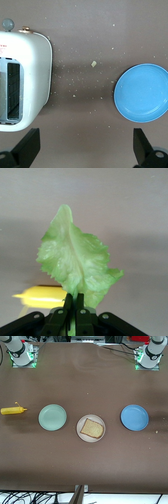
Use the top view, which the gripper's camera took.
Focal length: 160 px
The side of the gripper that the white toaster at (36, 69) is on is the left.
In the gripper's forward direction, the gap from the tips to the white toaster at (36, 69) measures 18.6 centimeters.
